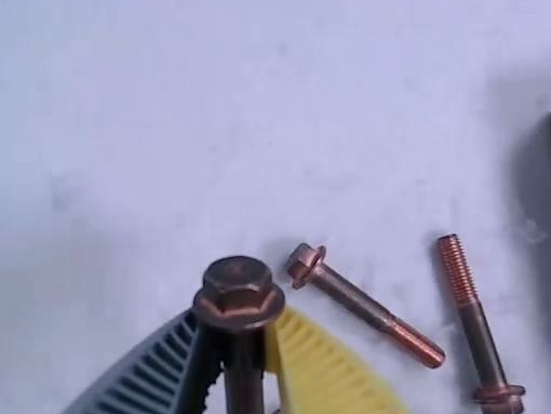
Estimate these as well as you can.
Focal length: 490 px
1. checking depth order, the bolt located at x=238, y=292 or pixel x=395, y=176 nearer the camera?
bolt located at x=238, y=292
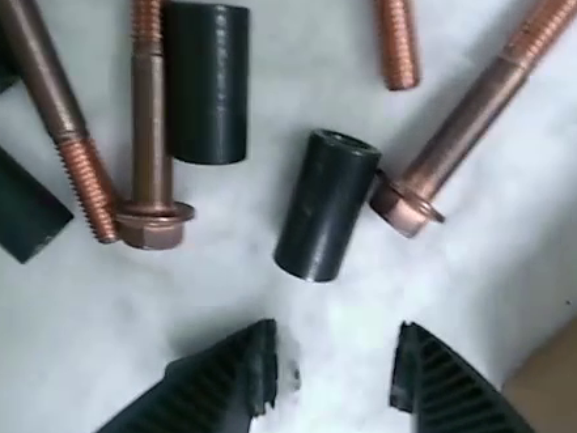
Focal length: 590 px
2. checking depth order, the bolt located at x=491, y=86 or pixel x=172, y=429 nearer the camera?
pixel x=172, y=429
